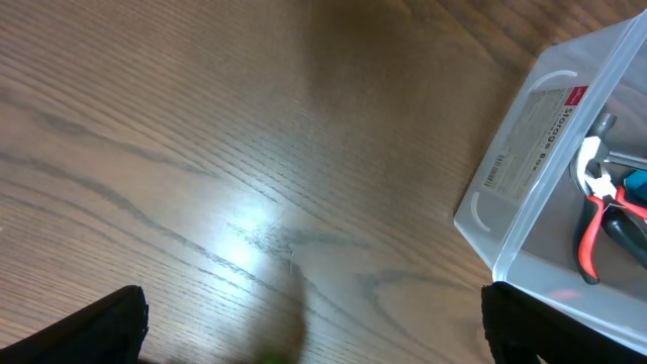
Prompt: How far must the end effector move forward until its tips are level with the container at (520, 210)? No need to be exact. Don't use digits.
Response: nine centimetres

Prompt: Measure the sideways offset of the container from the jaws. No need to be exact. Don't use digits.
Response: right by eleven centimetres

